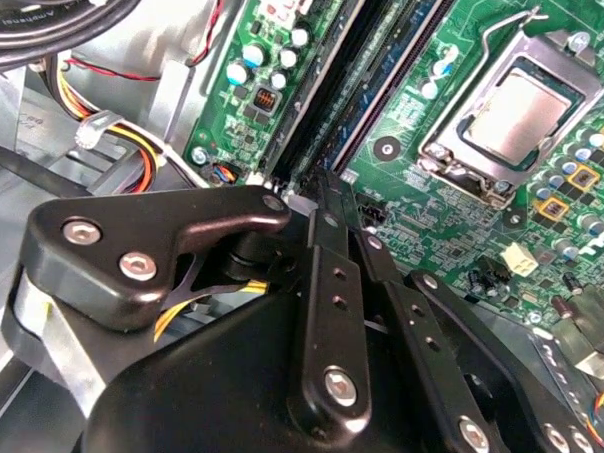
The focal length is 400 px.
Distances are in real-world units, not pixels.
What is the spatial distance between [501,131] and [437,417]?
13.5 centimetres

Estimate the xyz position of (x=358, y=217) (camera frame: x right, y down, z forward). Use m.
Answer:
(0.020, -0.003, 0.144)

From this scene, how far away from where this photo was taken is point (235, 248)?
112mm

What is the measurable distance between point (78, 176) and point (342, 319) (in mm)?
171

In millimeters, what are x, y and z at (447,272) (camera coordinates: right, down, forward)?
(78, 25, 214)

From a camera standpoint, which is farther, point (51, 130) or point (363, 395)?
point (51, 130)

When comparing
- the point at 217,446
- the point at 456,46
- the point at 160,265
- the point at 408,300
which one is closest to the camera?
the point at 217,446

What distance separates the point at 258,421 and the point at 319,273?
0.124 feet

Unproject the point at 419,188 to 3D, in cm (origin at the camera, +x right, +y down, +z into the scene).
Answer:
(5.6, -1.8, 18.7)

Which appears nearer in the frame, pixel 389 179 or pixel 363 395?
pixel 363 395

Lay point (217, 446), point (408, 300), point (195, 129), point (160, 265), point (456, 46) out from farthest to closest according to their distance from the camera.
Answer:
point (195, 129) → point (456, 46) → point (408, 300) → point (160, 265) → point (217, 446)

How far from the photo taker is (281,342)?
78 millimetres

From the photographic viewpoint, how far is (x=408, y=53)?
6.10 inches

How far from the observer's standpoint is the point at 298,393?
0.210ft

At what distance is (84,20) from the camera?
0.108 meters

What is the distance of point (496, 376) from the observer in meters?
0.098

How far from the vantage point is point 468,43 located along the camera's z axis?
152 millimetres

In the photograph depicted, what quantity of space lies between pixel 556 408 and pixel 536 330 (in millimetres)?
169

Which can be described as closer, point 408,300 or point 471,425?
point 471,425

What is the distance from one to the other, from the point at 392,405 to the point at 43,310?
2.72 inches

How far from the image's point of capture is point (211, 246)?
0.339 ft

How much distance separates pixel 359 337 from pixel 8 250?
108mm

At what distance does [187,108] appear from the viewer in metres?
0.179
